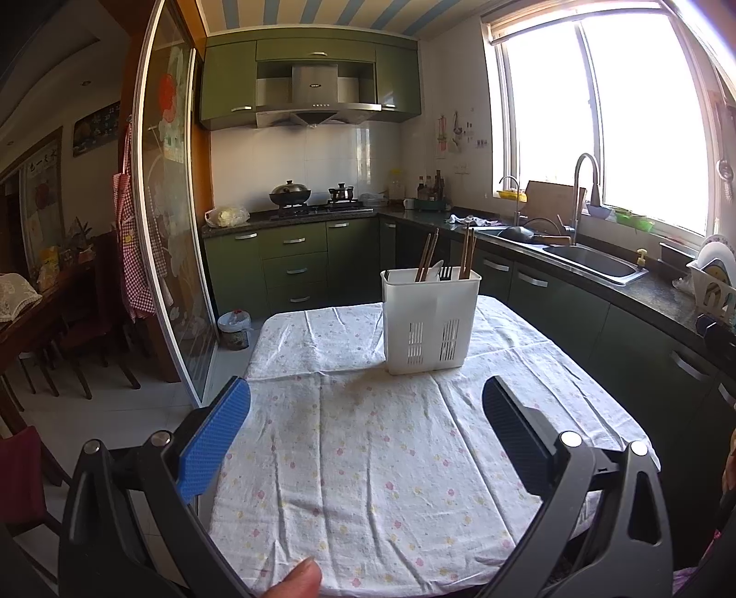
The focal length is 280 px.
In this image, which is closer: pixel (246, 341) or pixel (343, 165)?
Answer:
Pixel (246, 341)
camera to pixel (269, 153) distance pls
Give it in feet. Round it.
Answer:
~7 feet
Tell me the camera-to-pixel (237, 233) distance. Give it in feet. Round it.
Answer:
~6 feet
